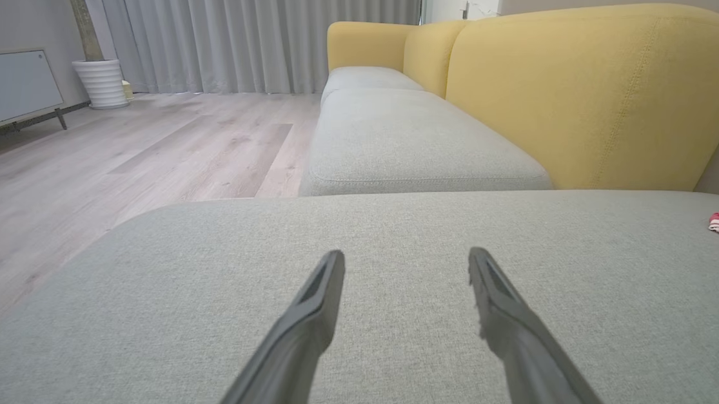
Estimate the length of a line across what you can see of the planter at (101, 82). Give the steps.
Physical size: about 28.6 cm
Endpoints: (84, 87), (122, 78)
Size in pixels = sqrt((122 - 84)^2 + (87 - 78)^2) = 39 px
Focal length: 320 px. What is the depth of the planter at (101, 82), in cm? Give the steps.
Depth = focal length * physical size / size in pixels = 320 * 28.6 / 39 = 234.7 cm
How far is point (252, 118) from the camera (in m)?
2.349
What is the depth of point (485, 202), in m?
0.462
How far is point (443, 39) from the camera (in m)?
1.579
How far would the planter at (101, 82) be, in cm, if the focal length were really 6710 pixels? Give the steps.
Depth = focal length * physical size / size in pixels = 6710 * 28.6 / 39 = 4920.7 cm
